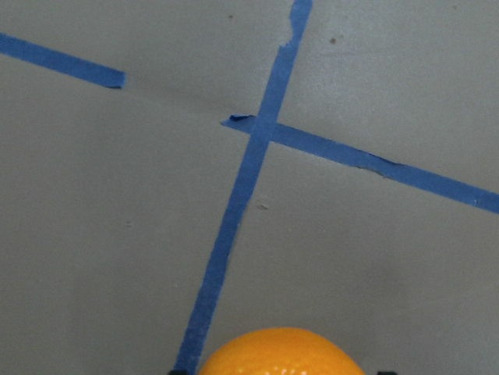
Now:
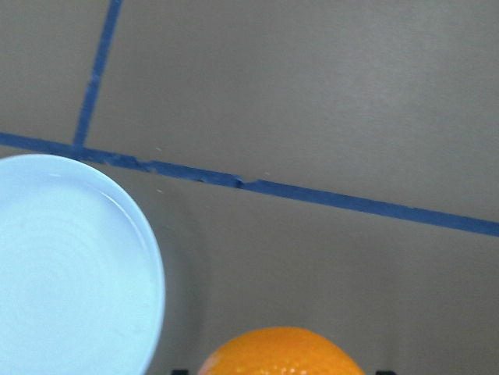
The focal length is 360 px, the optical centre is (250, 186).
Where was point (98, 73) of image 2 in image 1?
out of view
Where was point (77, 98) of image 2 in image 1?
out of view
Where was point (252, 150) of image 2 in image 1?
out of view
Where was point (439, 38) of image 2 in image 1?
out of view
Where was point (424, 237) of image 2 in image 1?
out of view
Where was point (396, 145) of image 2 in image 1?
out of view
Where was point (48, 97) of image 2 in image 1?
out of view
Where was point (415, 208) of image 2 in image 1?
out of view
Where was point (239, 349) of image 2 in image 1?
moved
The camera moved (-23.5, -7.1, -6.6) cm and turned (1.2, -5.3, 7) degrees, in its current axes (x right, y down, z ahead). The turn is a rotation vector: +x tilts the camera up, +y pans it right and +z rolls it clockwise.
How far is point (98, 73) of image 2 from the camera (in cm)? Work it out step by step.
In image 1: out of view, so can't triangulate
Depth ≈ 28.8 cm
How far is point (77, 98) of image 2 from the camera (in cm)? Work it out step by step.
In image 1: out of view, so can't triangulate
Depth ≈ 28.5 cm
